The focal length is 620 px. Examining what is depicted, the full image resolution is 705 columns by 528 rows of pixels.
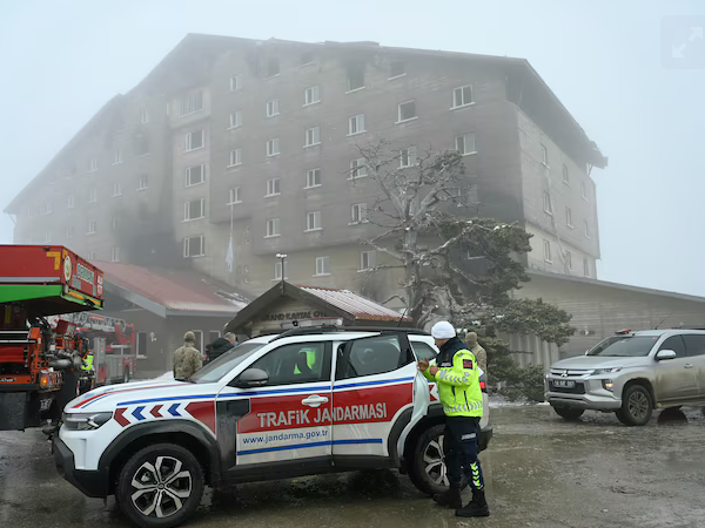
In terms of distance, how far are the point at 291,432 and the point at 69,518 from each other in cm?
226

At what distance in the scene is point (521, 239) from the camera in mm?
20736

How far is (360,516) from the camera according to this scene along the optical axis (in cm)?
576

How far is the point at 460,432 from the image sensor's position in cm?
584

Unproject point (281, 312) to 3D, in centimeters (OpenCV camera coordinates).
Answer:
(-179, 123, 1550)

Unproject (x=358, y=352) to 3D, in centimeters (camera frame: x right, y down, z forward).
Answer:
(7, 92, 641)

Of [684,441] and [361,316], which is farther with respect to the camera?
[361,316]

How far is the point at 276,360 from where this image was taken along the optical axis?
6.08 m

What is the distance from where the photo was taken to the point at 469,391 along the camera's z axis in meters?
5.90

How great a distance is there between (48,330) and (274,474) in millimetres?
5615

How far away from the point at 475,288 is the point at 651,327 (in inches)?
249

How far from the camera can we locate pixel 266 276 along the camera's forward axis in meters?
33.3

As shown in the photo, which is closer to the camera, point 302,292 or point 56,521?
point 56,521

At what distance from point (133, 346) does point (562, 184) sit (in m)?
21.9

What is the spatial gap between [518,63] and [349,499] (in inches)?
940

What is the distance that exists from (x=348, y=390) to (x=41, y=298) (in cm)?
468

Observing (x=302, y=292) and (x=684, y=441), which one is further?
(x=302, y=292)

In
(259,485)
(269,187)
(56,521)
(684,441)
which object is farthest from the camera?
(269,187)

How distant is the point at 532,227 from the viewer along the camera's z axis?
26.9 m

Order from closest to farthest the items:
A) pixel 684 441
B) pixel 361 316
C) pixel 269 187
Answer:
pixel 684 441 → pixel 361 316 → pixel 269 187

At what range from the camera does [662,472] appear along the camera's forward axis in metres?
7.71

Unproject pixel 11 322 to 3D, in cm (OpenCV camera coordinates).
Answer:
(-467, 80, 834)

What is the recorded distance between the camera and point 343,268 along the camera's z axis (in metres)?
30.5
